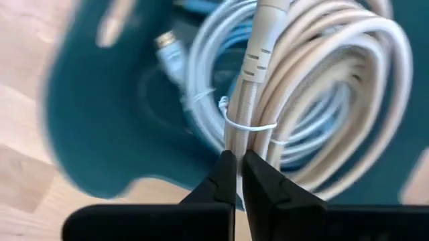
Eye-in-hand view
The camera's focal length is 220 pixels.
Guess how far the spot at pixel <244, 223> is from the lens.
About 260 mm from the camera.
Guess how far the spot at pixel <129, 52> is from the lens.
About 197 mm from the camera.
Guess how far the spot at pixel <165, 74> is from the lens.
About 205 mm from the camera.
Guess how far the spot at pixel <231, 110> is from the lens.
About 100 mm from the camera.
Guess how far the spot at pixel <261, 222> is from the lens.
About 69 mm from the camera.
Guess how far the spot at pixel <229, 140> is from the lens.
About 104 mm from the camera.
